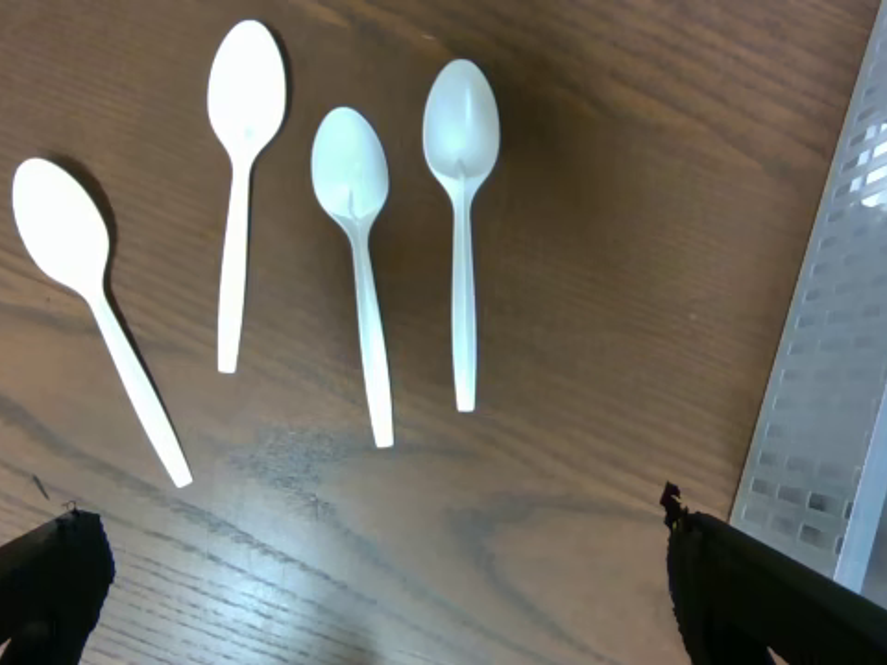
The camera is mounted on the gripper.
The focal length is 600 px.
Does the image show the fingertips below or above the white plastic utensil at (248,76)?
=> below
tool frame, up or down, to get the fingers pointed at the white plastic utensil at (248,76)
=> up
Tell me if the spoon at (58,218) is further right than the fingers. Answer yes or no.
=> no
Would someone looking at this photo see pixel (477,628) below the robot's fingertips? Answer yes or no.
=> yes
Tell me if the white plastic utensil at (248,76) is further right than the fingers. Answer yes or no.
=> no
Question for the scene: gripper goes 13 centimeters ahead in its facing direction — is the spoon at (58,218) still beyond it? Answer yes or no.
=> yes
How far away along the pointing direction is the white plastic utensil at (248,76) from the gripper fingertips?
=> roughly 24 centimeters
